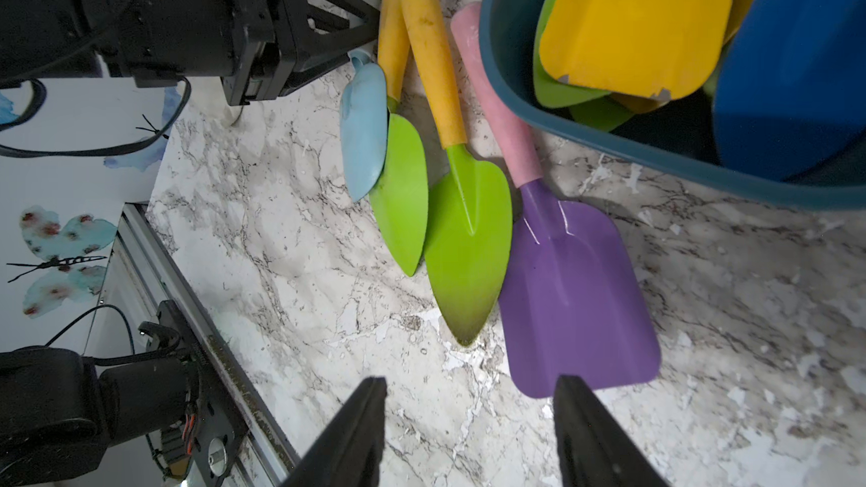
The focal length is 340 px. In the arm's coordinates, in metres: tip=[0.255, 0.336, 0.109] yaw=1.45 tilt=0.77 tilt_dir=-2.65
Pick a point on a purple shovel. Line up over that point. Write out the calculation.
Purple shovel: at (577, 328)
Going straight down, the gripper lands at: (548, 337)
Offset right in the image ≈ 0.014 m
Offset up in the image ≈ 0.006 m
Image right, in the arm's axes = (cos(yaw), sin(yaw)) = (cos(1.45), sin(1.45)) = (0.121, 0.993)
Image up, in the arm's axes = (-sin(yaw), cos(yaw)) = (-0.993, 0.121)
Move = offset right × image right + offset up × image up = 0.014 × (0.121, 0.993) + 0.006 × (-0.993, 0.121) = (-0.004, 0.015) m
Target = tip + move = (0.255, 0.336) + (-0.004, 0.015) = (0.251, 0.351) m
Distance to move = √((-0.004)² + 0.015²) = 0.016 m
Lined up already (within 0.02 m)? 0.016 < 0.02, so yes
